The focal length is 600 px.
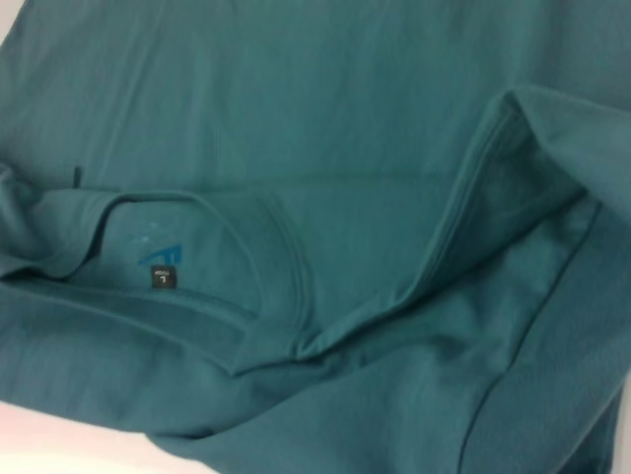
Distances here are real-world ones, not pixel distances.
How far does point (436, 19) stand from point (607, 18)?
84mm

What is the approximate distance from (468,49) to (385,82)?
0.151 feet

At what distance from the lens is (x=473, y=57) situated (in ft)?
0.992

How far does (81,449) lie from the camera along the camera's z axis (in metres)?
0.338

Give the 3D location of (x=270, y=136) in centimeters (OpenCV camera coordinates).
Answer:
(-3.0, -6.1, 35.2)

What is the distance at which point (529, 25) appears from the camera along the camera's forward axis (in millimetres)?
290

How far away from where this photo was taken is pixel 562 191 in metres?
0.254

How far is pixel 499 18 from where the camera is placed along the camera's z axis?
0.300m

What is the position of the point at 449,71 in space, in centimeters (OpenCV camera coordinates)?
(6.6, -8.6, 30.7)

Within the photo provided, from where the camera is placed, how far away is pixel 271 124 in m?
0.354

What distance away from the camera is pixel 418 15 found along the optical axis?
32.6 cm

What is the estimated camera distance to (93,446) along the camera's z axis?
33.5cm

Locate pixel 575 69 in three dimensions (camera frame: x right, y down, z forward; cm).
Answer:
(11.7, -7.8, 27.7)

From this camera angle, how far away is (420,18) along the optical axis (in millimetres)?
325
